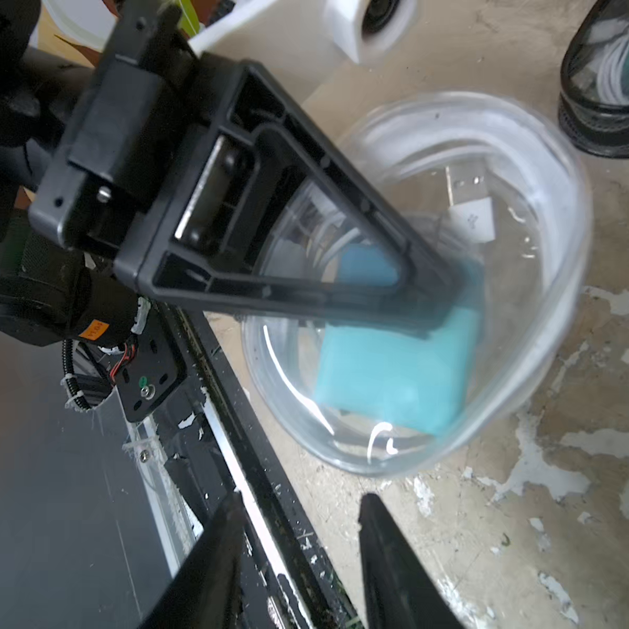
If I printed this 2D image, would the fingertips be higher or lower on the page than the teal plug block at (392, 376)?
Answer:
lower
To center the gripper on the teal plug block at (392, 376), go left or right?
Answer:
right
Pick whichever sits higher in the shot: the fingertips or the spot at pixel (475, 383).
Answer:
the spot at pixel (475, 383)
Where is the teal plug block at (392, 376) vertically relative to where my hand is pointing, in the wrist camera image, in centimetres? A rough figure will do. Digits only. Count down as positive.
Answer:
-3
